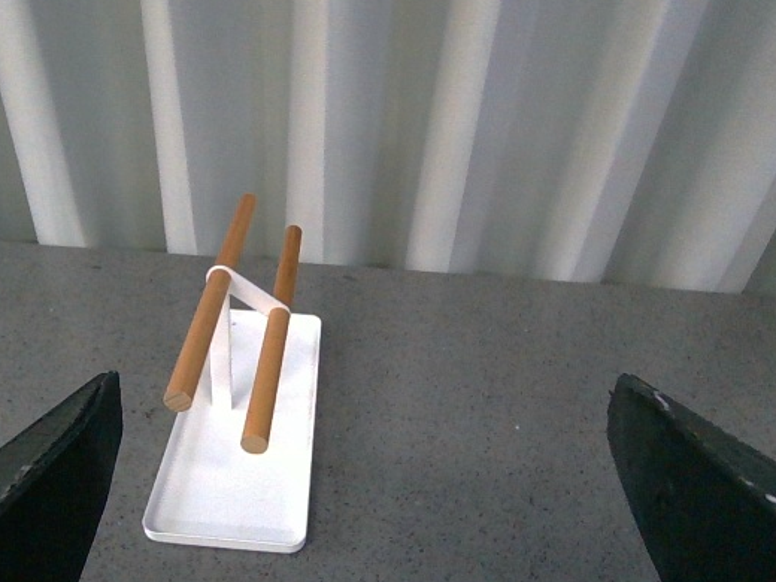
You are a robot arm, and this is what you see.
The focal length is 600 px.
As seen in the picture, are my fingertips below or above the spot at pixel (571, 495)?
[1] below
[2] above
[2] above
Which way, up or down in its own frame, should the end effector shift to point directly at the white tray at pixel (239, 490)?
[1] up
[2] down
[2] down
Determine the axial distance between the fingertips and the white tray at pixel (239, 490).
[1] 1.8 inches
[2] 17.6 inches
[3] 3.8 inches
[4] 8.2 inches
[4] 8.2 inches
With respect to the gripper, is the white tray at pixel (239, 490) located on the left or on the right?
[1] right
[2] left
[2] left
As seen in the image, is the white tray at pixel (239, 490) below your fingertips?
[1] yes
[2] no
[1] yes
